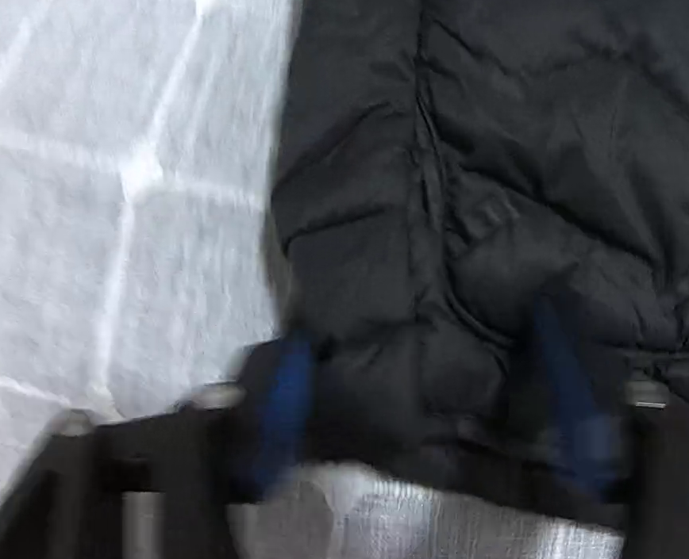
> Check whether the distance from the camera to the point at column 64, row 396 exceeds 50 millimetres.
Yes.
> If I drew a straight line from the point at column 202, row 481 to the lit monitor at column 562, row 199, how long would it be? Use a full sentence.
I don't see any lit monitor in this image.
